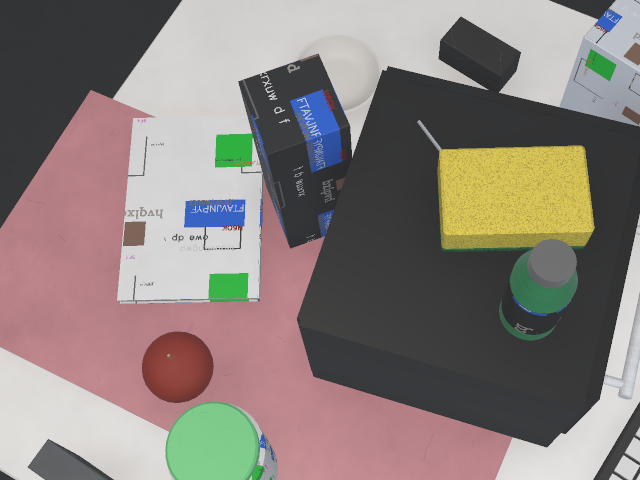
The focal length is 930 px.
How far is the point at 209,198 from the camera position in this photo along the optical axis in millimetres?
933

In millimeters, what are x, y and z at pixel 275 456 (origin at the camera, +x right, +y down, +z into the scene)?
(-40, 193, 829)

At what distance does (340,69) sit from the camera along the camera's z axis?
992 mm

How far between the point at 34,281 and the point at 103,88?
3.480 feet

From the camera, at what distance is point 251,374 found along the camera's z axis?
2.864ft

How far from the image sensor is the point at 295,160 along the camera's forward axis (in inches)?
29.83

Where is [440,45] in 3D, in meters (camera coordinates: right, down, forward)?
(0.125, -0.202, 0.968)

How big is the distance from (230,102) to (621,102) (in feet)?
1.326

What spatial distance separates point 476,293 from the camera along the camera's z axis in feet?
2.358

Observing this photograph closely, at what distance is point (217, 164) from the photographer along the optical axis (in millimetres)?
946

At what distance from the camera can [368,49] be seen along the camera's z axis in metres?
0.984

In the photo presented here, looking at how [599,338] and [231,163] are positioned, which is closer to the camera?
[599,338]

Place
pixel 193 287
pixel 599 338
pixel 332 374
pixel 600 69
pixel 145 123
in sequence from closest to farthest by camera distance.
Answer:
1. pixel 599 338
2. pixel 600 69
3. pixel 332 374
4. pixel 193 287
5. pixel 145 123

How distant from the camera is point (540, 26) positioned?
1002 millimetres

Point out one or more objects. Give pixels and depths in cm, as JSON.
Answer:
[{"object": "book", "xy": [192, 212], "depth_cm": 92.8}, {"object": "sponge", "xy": [513, 198], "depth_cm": 70.6}]

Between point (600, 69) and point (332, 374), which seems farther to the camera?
point (332, 374)

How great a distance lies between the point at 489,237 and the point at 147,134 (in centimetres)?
41.7

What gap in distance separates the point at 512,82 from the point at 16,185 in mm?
1177
